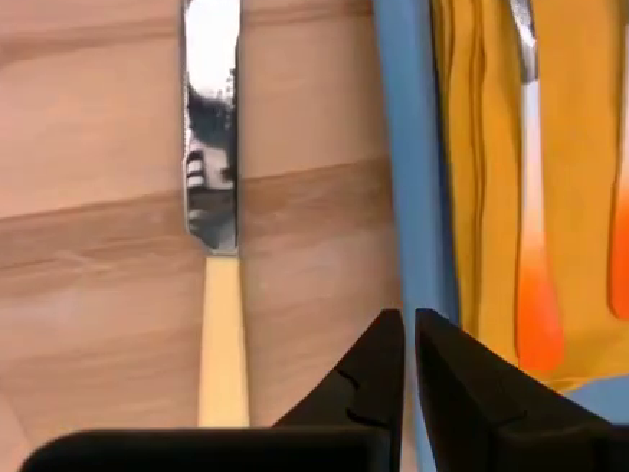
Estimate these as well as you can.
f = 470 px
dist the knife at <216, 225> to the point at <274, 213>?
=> Roughly 1.9 centimeters
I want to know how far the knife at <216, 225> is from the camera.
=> Roughly 15.3 centimeters
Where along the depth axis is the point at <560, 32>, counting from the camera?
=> Roughly 13.6 centimeters
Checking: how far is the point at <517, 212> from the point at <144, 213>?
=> Roughly 12.3 centimeters
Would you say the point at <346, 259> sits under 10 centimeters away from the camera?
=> Nope
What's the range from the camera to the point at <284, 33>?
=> Roughly 13.8 centimeters
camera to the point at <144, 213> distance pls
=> Roughly 15.2 centimeters
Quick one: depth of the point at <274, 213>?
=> Roughly 15.8 centimeters
